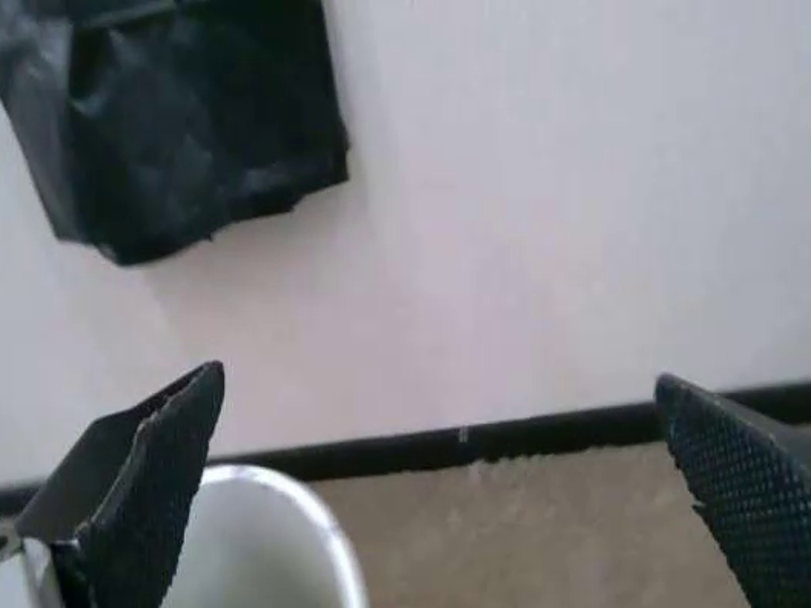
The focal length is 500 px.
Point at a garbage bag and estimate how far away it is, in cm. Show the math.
Position in the image: (172, 122)
Endpoints: (16, 132), (344, 132)
Size in pixels = 344 - 16 = 328 px
True size ≈ 28.7 cm
Depth = focal length · true size / size in pixels = 500 · 28.7 / 328 = 43.8 cm
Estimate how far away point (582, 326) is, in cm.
56.0
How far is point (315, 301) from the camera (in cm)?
57.5
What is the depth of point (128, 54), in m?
0.385
